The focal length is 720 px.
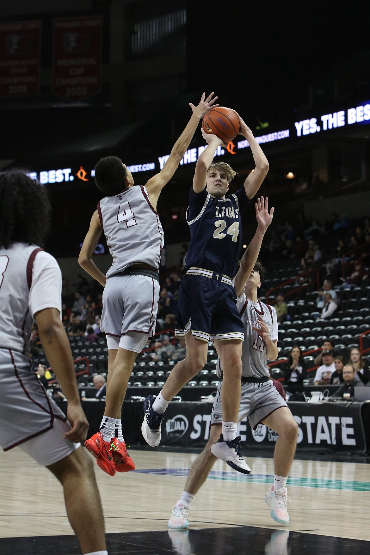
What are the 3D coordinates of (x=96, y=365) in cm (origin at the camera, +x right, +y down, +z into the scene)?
(-245, 245, 1991)

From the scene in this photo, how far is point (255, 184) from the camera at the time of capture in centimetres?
537

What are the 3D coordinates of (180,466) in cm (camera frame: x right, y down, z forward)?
(-7, 269, 1016)

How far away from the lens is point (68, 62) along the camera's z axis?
30.7 m

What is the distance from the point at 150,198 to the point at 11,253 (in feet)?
7.50

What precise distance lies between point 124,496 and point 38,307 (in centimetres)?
451

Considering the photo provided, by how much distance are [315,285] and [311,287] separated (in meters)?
0.53

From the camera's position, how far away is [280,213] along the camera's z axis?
2772 cm

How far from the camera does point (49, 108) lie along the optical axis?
34.9m

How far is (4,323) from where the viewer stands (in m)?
2.94

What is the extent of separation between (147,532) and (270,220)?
8.02ft

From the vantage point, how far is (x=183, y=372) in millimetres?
5156

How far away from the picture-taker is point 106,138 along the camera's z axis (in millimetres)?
33312

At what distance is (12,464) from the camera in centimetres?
1066

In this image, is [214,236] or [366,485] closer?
[214,236]

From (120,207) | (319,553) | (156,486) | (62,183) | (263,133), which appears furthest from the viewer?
(62,183)

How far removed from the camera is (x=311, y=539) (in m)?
4.51

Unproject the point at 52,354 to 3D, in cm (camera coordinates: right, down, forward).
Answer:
(-52, 30, 281)

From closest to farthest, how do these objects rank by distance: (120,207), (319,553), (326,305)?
(319,553)
(120,207)
(326,305)

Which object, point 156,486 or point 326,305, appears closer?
point 156,486

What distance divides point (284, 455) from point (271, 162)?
2399cm

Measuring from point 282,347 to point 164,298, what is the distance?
24.3ft

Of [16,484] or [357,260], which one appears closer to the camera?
[16,484]
